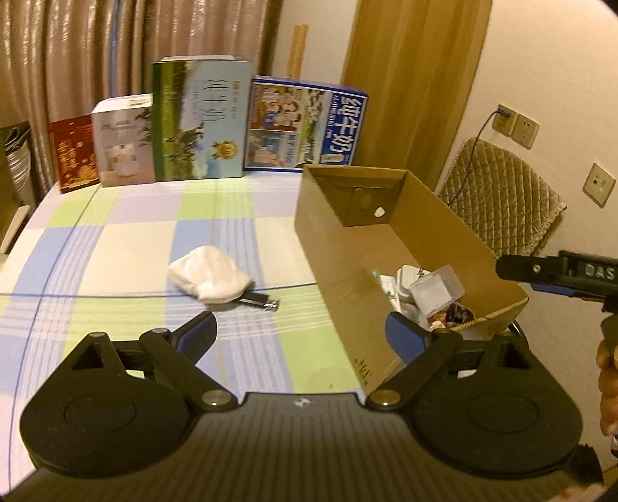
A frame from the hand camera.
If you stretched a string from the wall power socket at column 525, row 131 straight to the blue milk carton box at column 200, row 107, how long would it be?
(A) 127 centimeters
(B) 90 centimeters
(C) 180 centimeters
(B)
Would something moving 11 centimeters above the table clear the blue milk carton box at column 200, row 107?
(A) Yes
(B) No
(B)
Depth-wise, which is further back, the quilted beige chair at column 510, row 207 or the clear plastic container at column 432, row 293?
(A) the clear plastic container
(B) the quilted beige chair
(B)
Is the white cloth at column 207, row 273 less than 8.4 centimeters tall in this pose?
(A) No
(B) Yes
(B)
